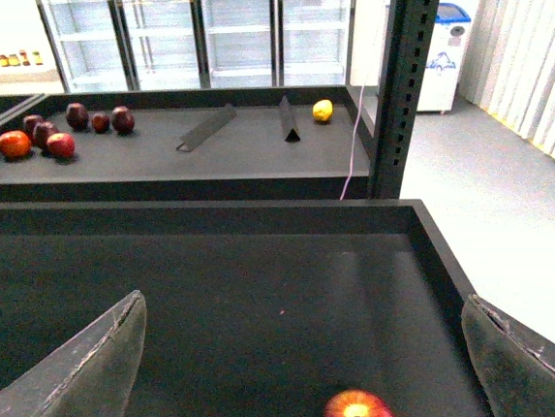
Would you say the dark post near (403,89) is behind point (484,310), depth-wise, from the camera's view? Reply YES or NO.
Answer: YES
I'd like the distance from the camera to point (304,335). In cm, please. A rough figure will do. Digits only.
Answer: 59
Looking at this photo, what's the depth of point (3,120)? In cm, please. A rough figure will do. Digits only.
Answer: 125
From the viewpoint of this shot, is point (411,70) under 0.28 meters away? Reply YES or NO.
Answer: NO
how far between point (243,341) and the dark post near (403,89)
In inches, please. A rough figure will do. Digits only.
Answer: 20
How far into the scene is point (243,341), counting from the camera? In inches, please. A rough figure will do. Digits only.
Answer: 23
